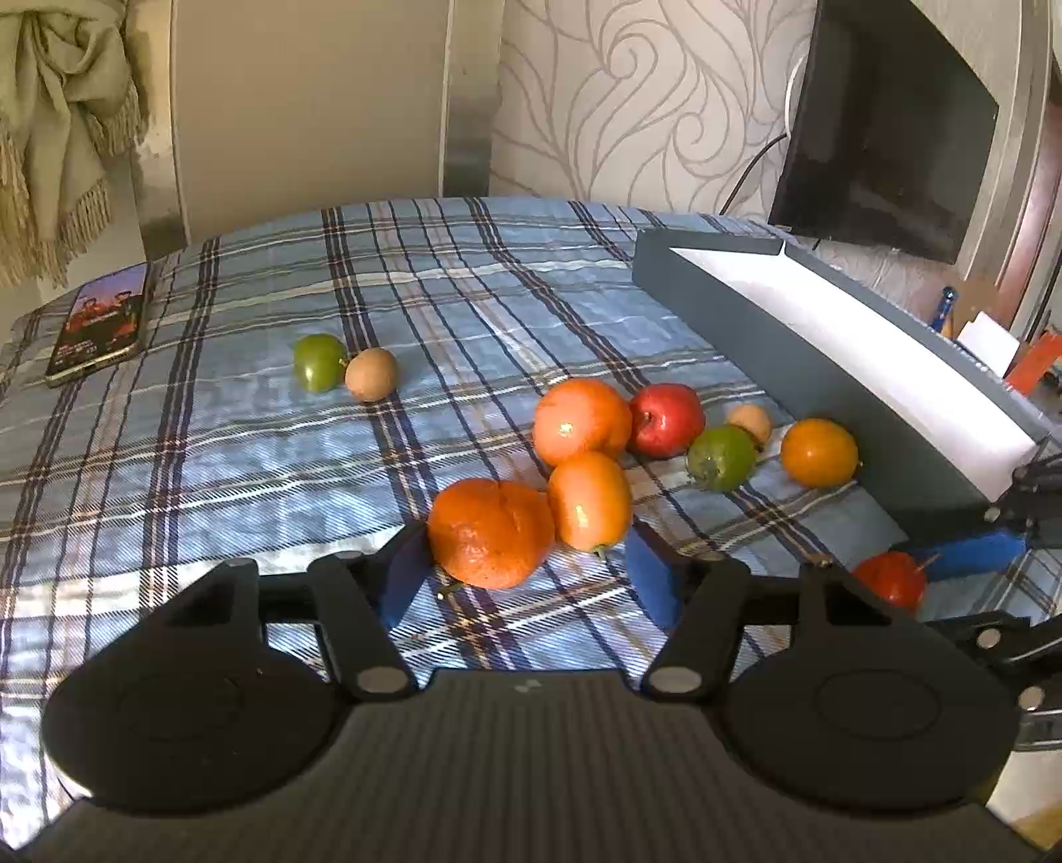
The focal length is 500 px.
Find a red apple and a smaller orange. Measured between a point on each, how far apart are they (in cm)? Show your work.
Red apple: at (666, 420), depth ≈ 19.4 cm
Smaller orange: at (590, 499), depth ≈ 15.9 cm
Gap across the image ≈ 4.3 cm
Depth gap = 19.4 - 15.9 = 3.5 cm
Distance = √(gap across the image² + depth gap²) = √(4.3² + 3.5²) = 5.5 cm
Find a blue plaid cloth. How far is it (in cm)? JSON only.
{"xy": [200, 465], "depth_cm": 17.6}
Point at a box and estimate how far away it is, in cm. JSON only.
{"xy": [741, 330], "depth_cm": 26.6}
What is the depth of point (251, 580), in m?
0.084
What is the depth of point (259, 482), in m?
0.175
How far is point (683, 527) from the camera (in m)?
0.181
